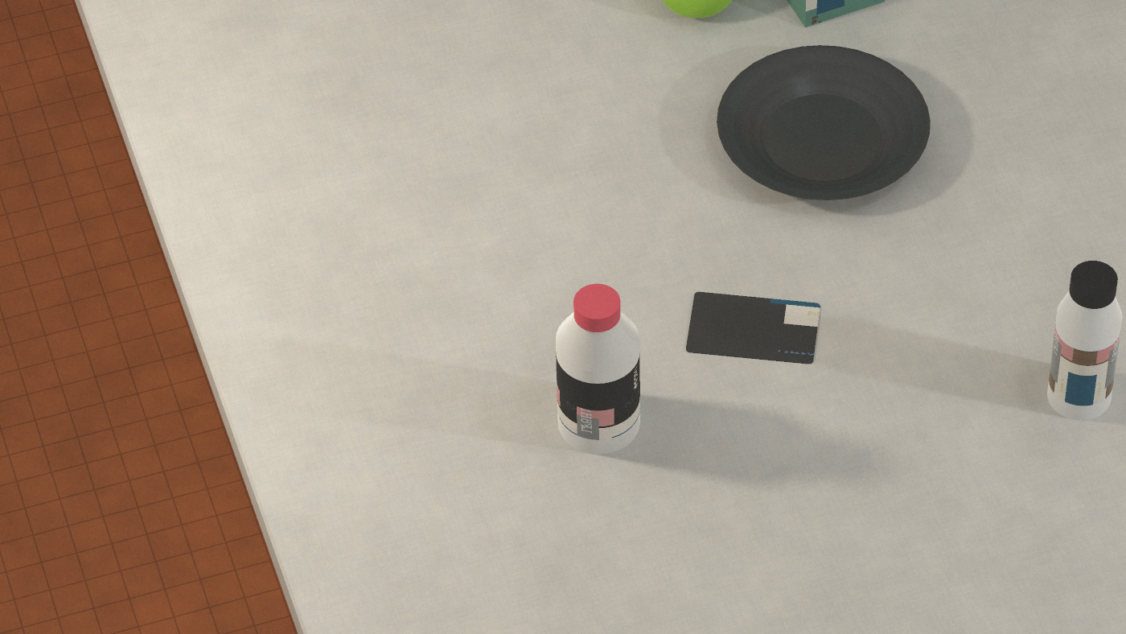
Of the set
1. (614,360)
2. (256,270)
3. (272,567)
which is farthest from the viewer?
(272,567)

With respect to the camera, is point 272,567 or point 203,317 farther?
point 272,567

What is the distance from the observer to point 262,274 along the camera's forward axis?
268.9 cm

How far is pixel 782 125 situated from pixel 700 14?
0.113 metres

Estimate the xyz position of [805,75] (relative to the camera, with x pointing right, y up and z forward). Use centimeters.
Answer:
(17.2, 17.2, 278.8)

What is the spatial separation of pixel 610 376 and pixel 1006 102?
0.429 m

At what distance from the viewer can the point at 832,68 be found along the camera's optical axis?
9.149ft

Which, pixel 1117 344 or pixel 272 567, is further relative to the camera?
pixel 272 567

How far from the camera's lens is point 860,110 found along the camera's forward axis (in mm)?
2774

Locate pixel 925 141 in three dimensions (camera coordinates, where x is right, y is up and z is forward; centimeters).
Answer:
(25.2, 12.2, 273.2)

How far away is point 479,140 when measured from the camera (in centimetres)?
276.7

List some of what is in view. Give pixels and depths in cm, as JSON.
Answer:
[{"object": "bottle", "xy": [597, 373], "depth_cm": 251.8}]

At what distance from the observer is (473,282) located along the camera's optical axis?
268.0cm

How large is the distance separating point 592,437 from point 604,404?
0.115ft

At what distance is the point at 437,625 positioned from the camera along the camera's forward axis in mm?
2493

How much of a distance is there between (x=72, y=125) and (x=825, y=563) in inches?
63.40

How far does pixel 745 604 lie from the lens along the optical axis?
2.499m

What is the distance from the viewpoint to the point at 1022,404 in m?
2.602
